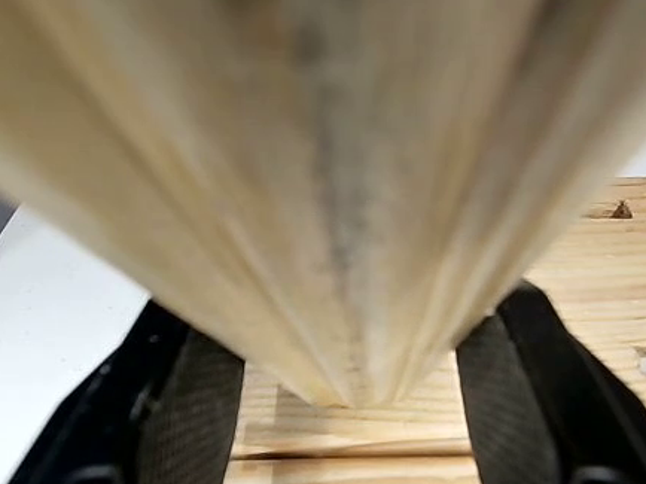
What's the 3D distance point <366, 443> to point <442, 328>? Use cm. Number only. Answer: 8.6
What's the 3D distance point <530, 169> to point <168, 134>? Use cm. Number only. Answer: 4.2
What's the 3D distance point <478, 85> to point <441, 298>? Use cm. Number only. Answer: 3.3
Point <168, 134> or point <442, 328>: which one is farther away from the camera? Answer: point <442, 328>
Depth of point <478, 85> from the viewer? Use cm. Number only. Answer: 4.4
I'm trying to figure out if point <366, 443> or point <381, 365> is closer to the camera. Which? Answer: point <381, 365>
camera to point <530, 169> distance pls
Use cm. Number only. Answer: 5.2
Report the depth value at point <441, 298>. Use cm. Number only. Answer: 6.6
